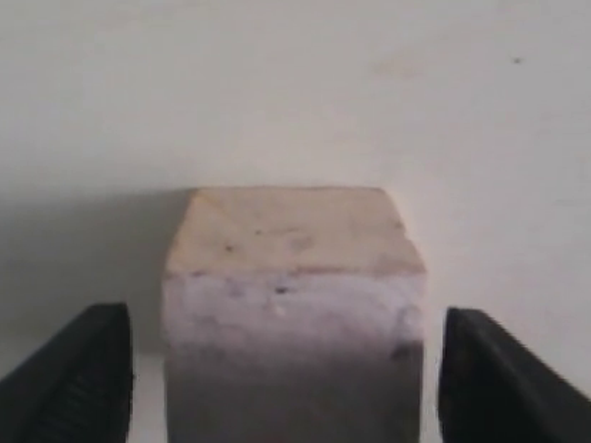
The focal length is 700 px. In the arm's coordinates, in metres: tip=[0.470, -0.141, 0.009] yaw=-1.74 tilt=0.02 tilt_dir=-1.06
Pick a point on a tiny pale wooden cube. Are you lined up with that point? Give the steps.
Tiny pale wooden cube: at (297, 339)
Going straight down, the gripper lands at: (295, 358)
Offset right in the image ≈ 0.000 m
Offset up in the image ≈ 0.012 m
Image right, in the arm's axes = (cos(yaw), sin(yaw)) = (cos(-1.74), sin(-1.74)) = (-0.168, -0.986)
Image up, in the arm's axes = (-sin(yaw), cos(yaw)) = (0.986, -0.168)
Move = offset right × image right + offset up × image up = 0.000 × (-0.168, -0.986) + 0.012 × (0.986, -0.168) = (0.012, -0.002) m
Goal = tip + move = (0.470, -0.141) + (0.012, -0.002) = (0.482, -0.143) m
Length of the move = √(0.012² + (-0.002)²) = 0.012 m
Lined up (within 0.02 m)? 0.012 < 0.02, so yes
